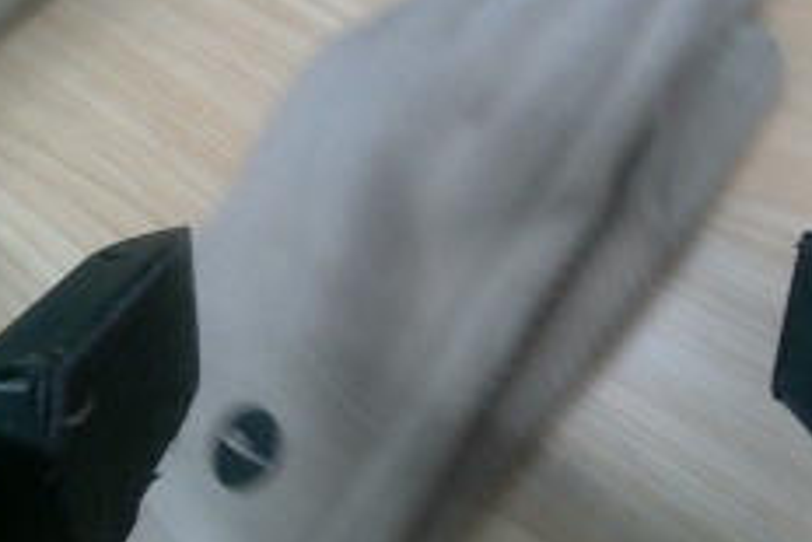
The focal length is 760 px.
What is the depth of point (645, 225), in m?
0.176
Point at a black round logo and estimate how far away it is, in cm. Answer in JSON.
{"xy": [246, 459], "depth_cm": 16.7}
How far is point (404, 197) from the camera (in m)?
0.178
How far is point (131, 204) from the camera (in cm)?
21.7
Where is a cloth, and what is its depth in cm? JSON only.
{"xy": [498, 152], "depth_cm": 17.7}
